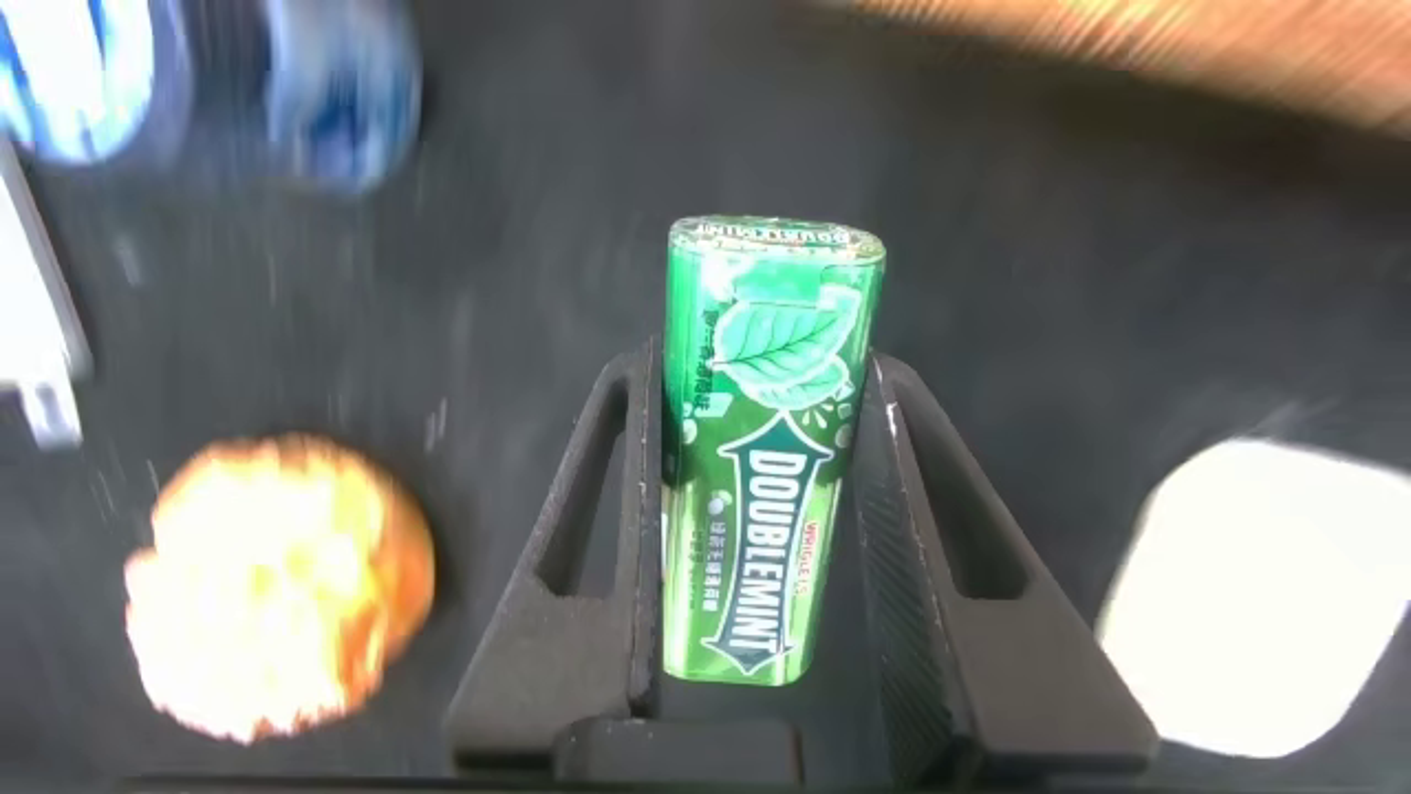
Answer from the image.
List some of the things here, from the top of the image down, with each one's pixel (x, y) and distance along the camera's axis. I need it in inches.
1. blue plastic bottle: [325, 95], 5.9 in
2. white plastic object: [1262, 585], 7.8 in
3. round orange pastry: [274, 592], 7.3 in

